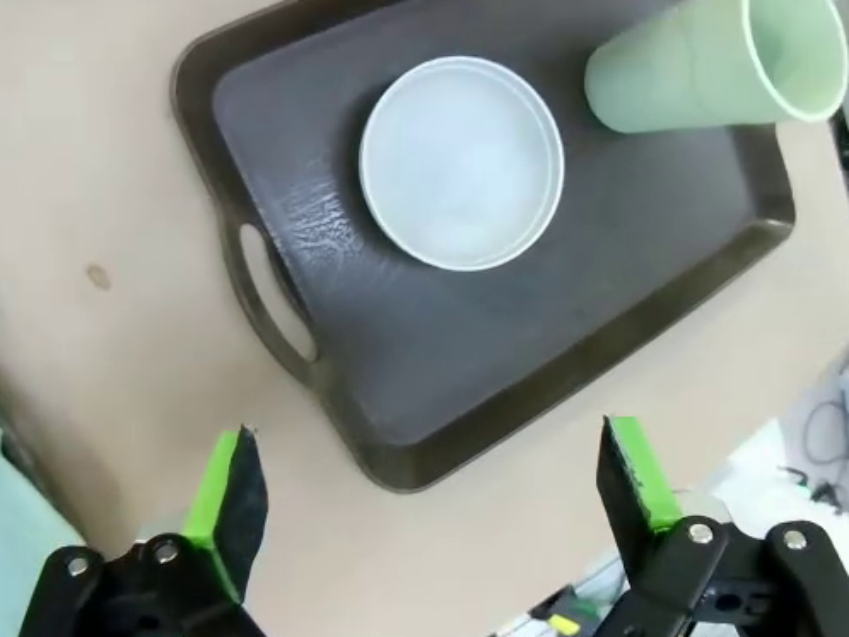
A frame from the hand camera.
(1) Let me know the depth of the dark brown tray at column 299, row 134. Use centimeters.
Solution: 33.9 centimeters
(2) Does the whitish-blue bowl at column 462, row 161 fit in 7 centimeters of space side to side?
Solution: No
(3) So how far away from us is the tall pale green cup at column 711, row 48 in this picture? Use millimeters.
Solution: 279 millimeters
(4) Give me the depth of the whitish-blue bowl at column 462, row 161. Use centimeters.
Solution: 36.0 centimeters
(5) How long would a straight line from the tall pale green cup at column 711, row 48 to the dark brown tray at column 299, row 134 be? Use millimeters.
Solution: 227 millimeters
